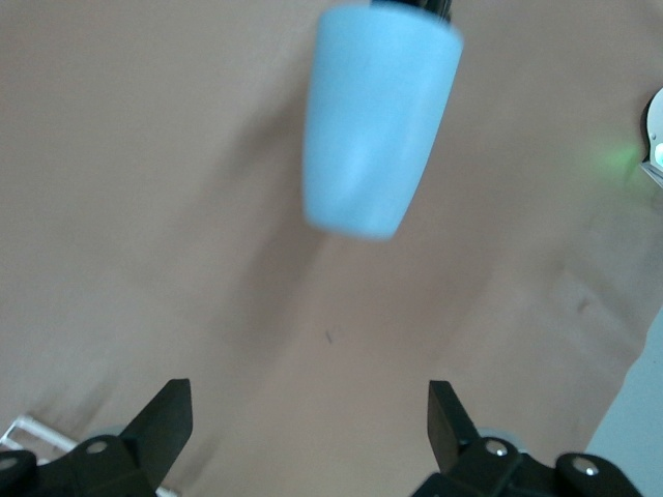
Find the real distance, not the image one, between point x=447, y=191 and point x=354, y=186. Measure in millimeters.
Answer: 460 millimeters.
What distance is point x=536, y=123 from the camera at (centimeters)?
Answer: 66.7 centimeters.
